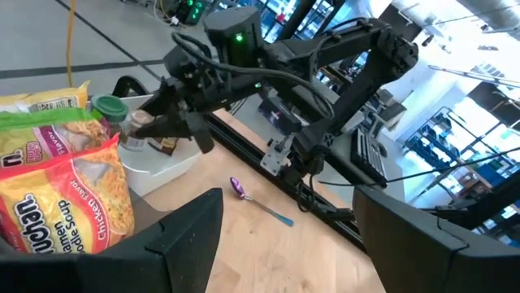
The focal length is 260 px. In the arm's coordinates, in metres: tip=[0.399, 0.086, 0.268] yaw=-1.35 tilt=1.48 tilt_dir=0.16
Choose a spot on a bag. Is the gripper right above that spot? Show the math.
Bag: pixel (67, 98)
Going straight down, the gripper lands: below the image
Offset right in the image ≈ -0.177 m
Offset up in the image ≈ 0.181 m
Image right, in the arm's axes = (cos(yaw), sin(yaw)) = (cos(-1.35), sin(-1.35)) = (0.219, -0.976)
Image up, in the arm's axes = (-sin(yaw), cos(yaw)) = (0.976, 0.219)
Move = offset right × image right + offset up × image up = -0.177 × (0.219, -0.976) + 0.181 × (0.976, 0.219) = (0.138, 0.212) m
New position = tip + move = (0.399, 0.086) + (0.138, 0.212) = (0.537, 0.298) m
Distance to move = √(0.138² + 0.212²) = 0.253 m
Lined up (within 0.02 m)? 0.253 ≥ 0.02, so no
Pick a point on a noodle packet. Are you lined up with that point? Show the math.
Noodle packet: pixel (67, 214)
Going straight down, the gripper lands: below the image
Offset right in the image ≈ -0.104 m
Offset up in the image ≈ 0.094 m
Image right, in the arm's axes = (cos(yaw), sin(yaw)) = (cos(-1.35), sin(-1.35)) = (0.219, -0.976)
Image up, in the arm's axes = (-sin(yaw), cos(yaw)) = (0.976, 0.219)
Move = offset right × image right + offset up × image up = -0.104 × (0.219, -0.976) + 0.094 × (0.976, 0.219) = (0.069, 0.122) m
New position = tip + move = (0.399, 0.086) + (0.069, 0.122) = (0.468, 0.208) m
Distance to move = √(0.069² + 0.122²) = 0.140 m
Lined up (within 0.02 m)? 0.140 ≥ 0.02, so no
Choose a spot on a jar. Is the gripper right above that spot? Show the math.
Jar: pixel (140, 118)
Going straight down, the gripper lands: below the image
Offset right in the image ≈ -0.124 m
Offset up in the image ≈ 0.282 m
Image right, in the arm's axes = (cos(yaw), sin(yaw)) = (cos(-1.35), sin(-1.35)) = (0.219, -0.976)
Image up, in the arm's axes = (-sin(yaw), cos(yaw)) = (0.976, 0.219)
Move = offset right × image right + offset up × image up = -0.124 × (0.219, -0.976) + 0.282 × (0.976, 0.219) = (0.248, 0.183) m
New position = tip + move = (0.399, 0.086) + (0.248, 0.183) = (0.647, 0.269) m
Distance to move = √(0.248² + 0.183²) = 0.308 m
Lined up (within 0.02 m)? 0.308 ≥ 0.02, so no
